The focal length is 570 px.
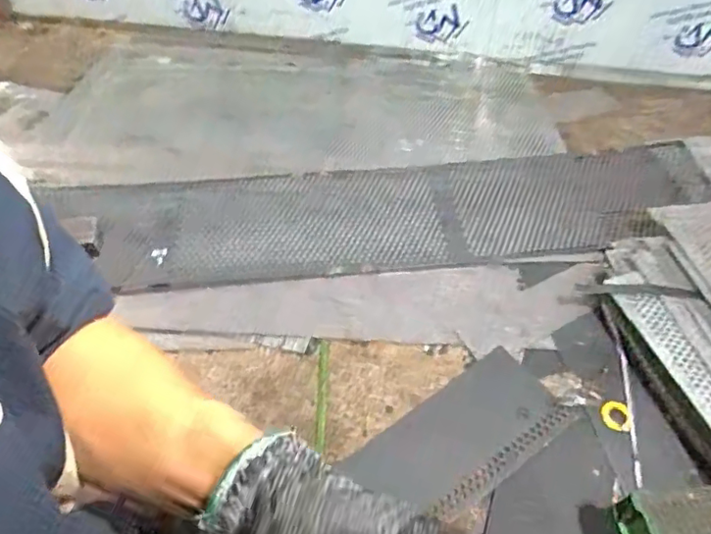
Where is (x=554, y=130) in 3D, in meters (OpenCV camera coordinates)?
(0.762, -0.524, 2.168)

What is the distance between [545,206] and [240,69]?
1.58m

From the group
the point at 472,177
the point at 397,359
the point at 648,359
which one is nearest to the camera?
the point at 648,359

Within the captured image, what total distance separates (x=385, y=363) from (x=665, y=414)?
0.73m

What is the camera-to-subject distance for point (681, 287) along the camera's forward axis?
60.35 inches

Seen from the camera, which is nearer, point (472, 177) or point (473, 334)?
point (473, 334)

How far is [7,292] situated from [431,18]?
8.131ft

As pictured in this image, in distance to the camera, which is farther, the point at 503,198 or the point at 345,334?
the point at 503,198

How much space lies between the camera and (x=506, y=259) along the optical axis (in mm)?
1838

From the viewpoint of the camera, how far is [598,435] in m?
1.44

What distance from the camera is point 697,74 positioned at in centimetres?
242.3

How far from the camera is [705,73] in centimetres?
239.2

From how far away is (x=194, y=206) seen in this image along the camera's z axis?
6.528ft

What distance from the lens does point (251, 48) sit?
2.66 meters

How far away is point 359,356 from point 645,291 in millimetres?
811

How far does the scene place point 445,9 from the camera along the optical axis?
234.6cm

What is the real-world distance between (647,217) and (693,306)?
0.42m

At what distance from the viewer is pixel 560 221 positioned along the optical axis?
6.682 ft

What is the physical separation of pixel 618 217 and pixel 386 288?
2.796 feet

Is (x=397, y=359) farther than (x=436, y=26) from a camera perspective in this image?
No

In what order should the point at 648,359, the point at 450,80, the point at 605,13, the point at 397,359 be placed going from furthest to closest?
1. the point at 450,80
2. the point at 605,13
3. the point at 397,359
4. the point at 648,359

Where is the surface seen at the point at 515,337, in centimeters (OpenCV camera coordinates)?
(47.4, 20.8, 168.2)

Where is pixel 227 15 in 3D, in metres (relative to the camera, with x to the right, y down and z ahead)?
(-0.602, -1.180, 2.659)
